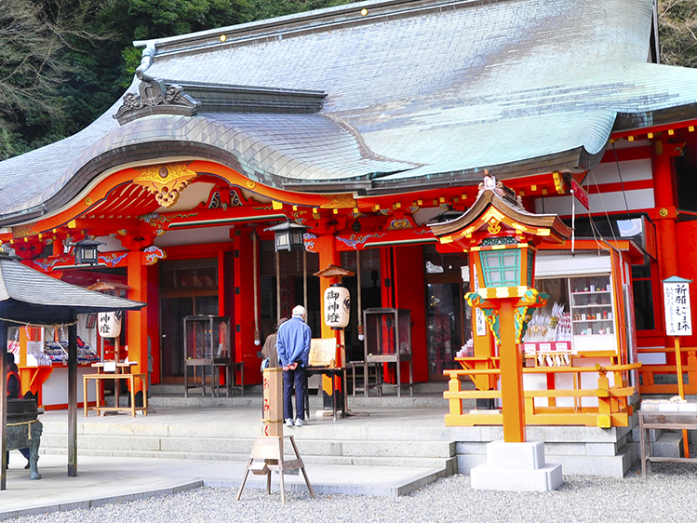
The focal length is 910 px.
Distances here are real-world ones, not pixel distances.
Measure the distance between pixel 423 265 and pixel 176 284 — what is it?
3.95 m

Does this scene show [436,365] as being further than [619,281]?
Yes

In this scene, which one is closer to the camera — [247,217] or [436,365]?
[247,217]

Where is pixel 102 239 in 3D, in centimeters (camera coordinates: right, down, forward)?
(-350, -31, 1271)

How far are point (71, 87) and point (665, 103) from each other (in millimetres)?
25206

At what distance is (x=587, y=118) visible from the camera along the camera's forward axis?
10.4 m

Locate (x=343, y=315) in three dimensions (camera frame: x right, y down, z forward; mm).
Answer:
(-66, 635, 10904)

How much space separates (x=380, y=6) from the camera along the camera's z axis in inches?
620

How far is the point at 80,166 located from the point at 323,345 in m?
3.49

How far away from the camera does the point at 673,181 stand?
1145cm

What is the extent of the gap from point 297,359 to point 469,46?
6.89 meters

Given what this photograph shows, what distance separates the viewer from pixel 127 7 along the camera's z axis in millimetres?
30669

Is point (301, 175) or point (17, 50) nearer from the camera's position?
point (301, 175)

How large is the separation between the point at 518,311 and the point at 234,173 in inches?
152

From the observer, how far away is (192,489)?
24.3 feet

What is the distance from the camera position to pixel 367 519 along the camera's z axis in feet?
20.4

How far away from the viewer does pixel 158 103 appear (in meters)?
10.5

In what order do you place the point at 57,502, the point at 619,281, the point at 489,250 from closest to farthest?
the point at 57,502
the point at 489,250
the point at 619,281

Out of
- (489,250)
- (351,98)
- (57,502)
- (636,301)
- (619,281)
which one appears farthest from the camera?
(351,98)

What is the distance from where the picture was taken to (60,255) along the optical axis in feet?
40.5

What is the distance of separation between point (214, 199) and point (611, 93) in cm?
498

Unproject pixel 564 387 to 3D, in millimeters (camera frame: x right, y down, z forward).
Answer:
(2102, 1243, 9336)

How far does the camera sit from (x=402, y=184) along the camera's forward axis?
9541 mm
